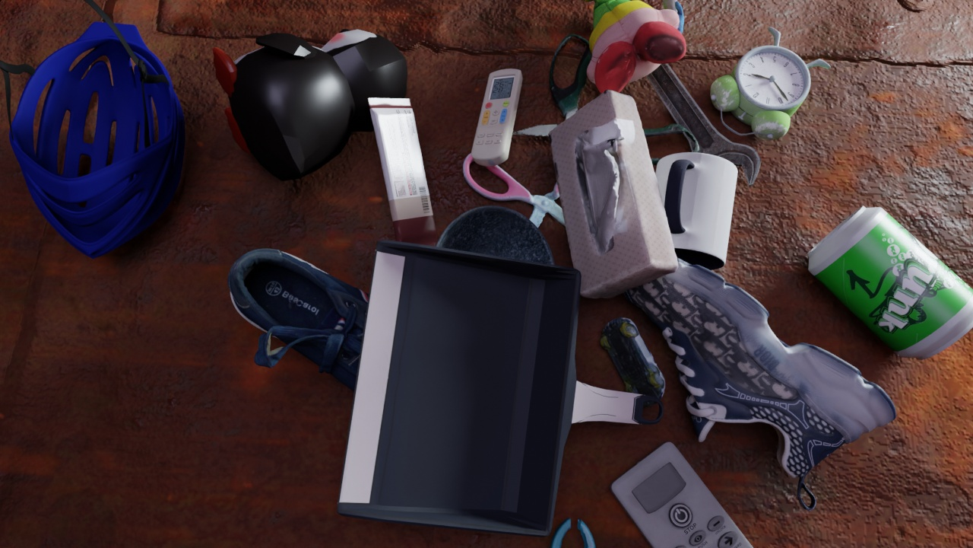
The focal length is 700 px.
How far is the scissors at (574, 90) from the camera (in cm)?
75.7
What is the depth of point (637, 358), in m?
0.666
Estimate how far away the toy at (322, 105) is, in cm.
71.6
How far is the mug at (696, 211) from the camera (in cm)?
68.0
